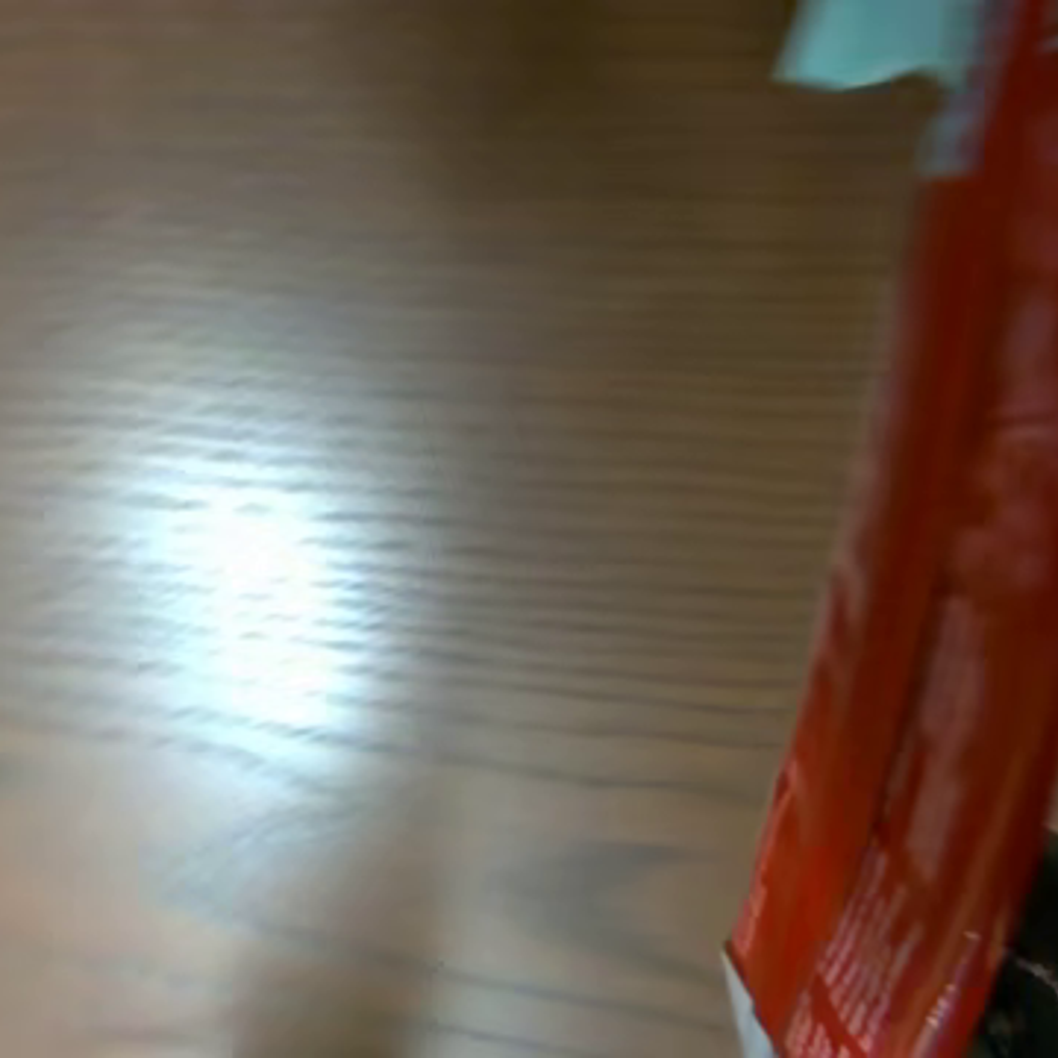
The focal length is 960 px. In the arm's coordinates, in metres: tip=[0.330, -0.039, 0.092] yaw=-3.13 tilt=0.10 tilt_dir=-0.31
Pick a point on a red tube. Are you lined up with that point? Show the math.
Red tube: pixel (1009, 504)
Spot straight below the gripper: (462, 496)
Offset right in the image ≈ 0.046 m
Offset up in the image ≈ 0.041 m
Image right, in the arm's axes = (cos(yaw), sin(yaw)) = (cos(-3.13), sin(-3.13)) = (-1.000, -0.012)
Image up, in the arm's axes = (-sin(yaw), cos(yaw)) = (0.012, -1.000)
Move = offset right · image right + offset up · image up = 0.046 · (-1.000, -0.012) + 0.041 · (0.012, -1.000) = (-0.046, -0.042) m
Target = tip + move = (0.330, -0.039) + (-0.046, -0.042) = (0.284, -0.081) m
Distance to move = √((-0.046)² + (-0.042)²) = 0.062 m
Lined up (within 0.02 m)? 0.062 ≥ 0.02, so no
